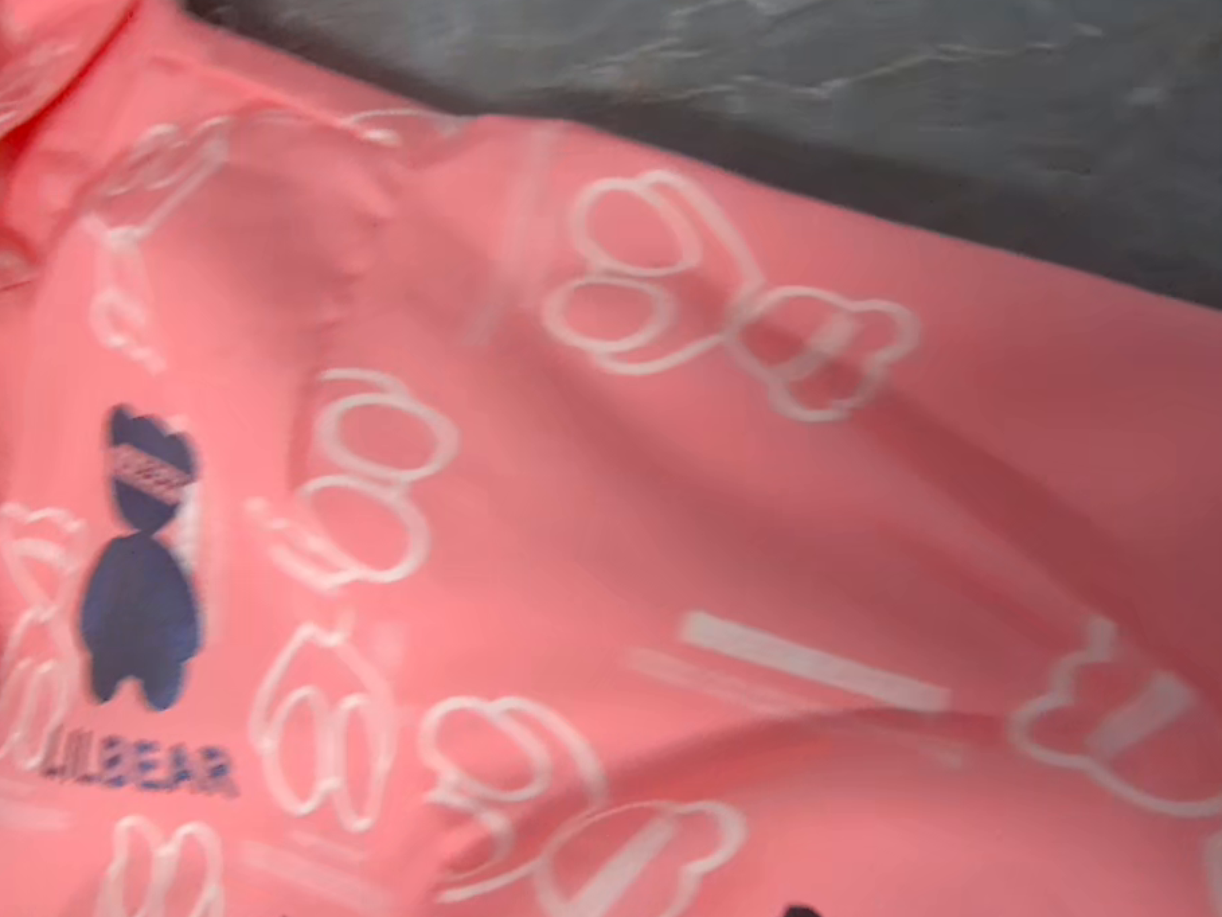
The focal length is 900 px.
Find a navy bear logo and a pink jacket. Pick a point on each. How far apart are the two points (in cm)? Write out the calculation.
Navy bear logo: at (141, 611), depth: about 22.1 cm
Pink jacket: at (176, 492), depth: about 21.1 cm
Offset across the image: about 3.0 cm
Depth offset = 22.1 - 21.1 = 1.0 cm
Total distance = sqrt(offset across the image^2 + depth offset^2) = sqrt(3.0^2 + 1.0^2) = 3.2 cm
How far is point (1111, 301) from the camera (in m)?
0.145
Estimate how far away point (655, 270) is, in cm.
17.5
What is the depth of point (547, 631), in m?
0.164
